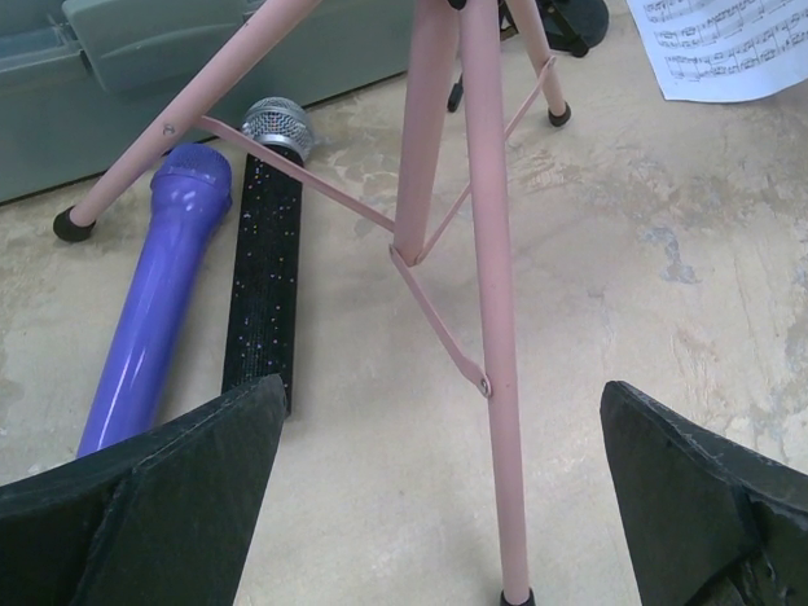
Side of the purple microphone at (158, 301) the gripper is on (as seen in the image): right
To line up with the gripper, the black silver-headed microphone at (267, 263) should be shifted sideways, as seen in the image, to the right.
